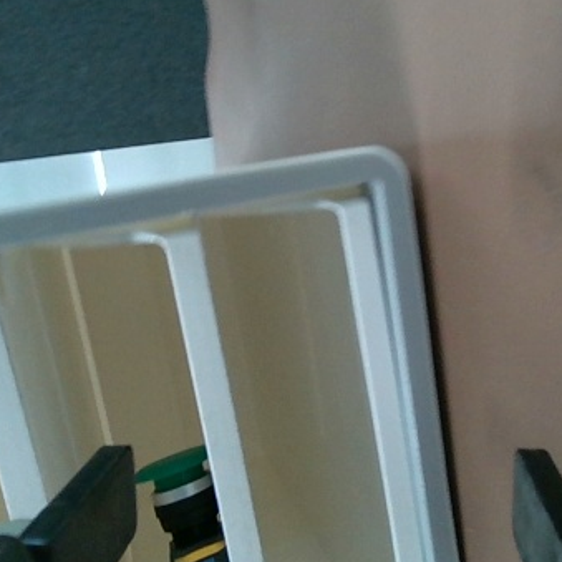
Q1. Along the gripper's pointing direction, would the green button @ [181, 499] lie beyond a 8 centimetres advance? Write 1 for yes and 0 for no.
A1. 1

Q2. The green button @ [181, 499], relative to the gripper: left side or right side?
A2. left

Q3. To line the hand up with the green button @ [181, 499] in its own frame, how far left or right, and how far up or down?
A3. left 7.3 centimetres, then down 6.6 centimetres

